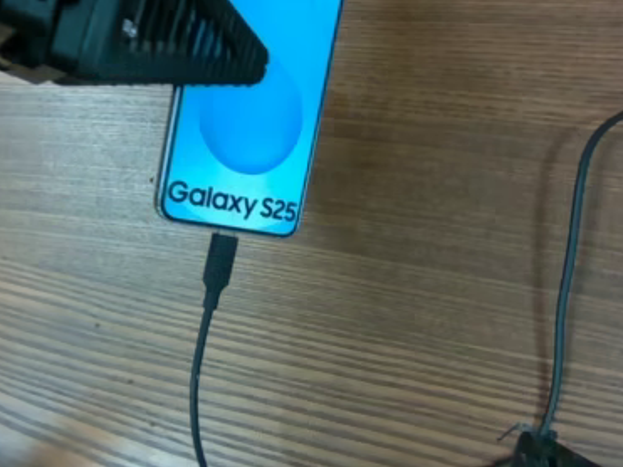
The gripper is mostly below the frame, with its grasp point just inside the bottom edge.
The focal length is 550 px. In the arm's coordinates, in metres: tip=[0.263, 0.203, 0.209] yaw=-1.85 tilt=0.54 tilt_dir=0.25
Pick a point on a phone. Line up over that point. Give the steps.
Phone: pixel (237, 165)
Going straight down, the gripper lands at: (362, 332)
Gap right in the picture ≈ -0.047 m
Gap up in the picture ≈ 0.081 m
Picture right, in the arm's axes = (cos(yaw), sin(yaw)) = (cos(-1.85), sin(-1.85)) = (-0.276, -0.961)
Picture up, in the arm's axes = (-sin(yaw), cos(yaw)) = (0.961, -0.276)
Move = gap right * picture right + gap up * picture up = -0.047 * (-0.276, -0.961) + 0.081 * (0.961, -0.276) = (0.091, 0.023) m
Goal = tip + move = (0.263, 0.203) + (0.091, 0.023) = (0.354, 0.226) m
Distance to move = sqrt(0.091^2 + 0.023^2) = 0.094 m
Lined up before moving (within 0.02 m)? 0.094 >= 0.02, so no
